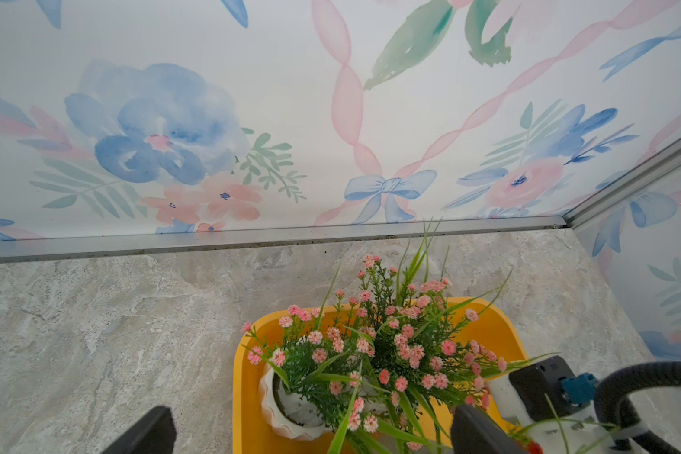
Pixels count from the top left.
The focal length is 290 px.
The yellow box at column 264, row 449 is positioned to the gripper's left.
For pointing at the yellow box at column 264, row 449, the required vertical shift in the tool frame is down.
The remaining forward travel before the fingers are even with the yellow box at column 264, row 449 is 0.12 m.
